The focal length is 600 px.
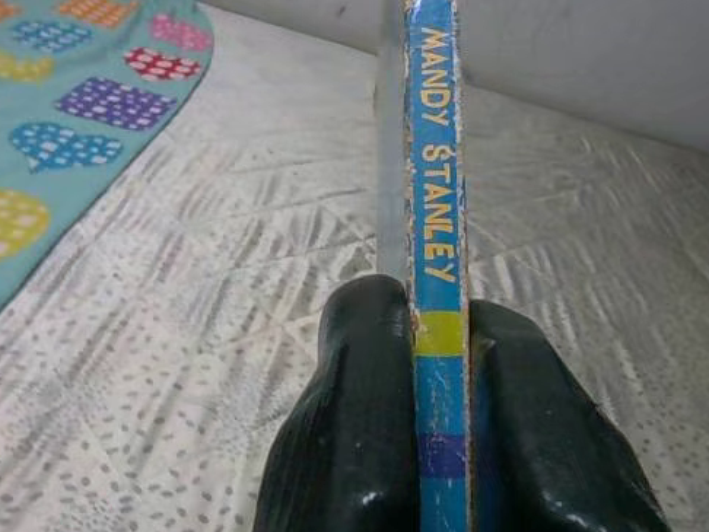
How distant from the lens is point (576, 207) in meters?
1.02

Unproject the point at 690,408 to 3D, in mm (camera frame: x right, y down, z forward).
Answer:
(394, 168, 666)

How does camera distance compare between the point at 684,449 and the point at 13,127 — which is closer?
the point at 684,449

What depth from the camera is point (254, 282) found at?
0.65m

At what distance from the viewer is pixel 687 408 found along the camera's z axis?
664 mm

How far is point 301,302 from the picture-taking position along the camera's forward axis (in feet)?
2.12

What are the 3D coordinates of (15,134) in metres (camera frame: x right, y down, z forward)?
(-0.422, -0.164, 0.772)

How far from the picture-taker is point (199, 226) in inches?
27.97

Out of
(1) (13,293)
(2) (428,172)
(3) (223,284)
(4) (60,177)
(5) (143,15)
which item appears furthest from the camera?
(5) (143,15)

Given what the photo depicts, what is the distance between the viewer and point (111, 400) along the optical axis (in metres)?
0.49

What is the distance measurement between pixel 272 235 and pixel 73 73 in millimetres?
462

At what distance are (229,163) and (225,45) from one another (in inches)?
18.90

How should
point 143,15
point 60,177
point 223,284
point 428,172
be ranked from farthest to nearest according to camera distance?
point 143,15
point 60,177
point 223,284
point 428,172

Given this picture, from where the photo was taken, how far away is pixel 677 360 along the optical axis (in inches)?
28.94

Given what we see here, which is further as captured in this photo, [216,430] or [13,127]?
[13,127]

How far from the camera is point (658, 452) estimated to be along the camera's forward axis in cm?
59.3

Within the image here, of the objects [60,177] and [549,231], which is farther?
[549,231]

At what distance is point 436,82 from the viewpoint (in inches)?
3.74

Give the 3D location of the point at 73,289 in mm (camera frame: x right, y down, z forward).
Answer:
(-268, 23, 585)

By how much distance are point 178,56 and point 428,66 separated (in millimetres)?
1108

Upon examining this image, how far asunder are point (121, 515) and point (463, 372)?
421 mm

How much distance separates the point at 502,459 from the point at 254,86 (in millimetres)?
1095

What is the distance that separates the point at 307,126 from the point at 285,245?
356 millimetres
